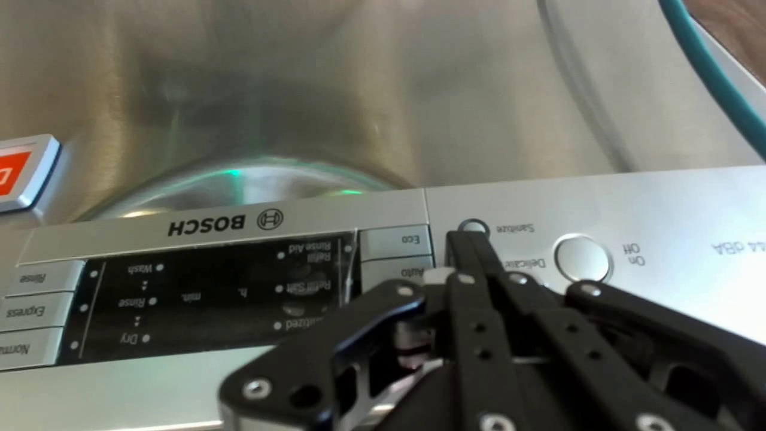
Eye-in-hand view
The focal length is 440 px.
Q1. Please tell me the depth of the dark display as seen from the camera.
A1. 0.179 meters

Q2. Report the longest visible dimension of the dark display.
A2. 0.114 meters

Q3. Say how far the dark display at <182, 301> is from the red label at <14, 160>.
A3. 0.155 meters

Q4. Find the depth of the red label.
A4. 0.245 meters

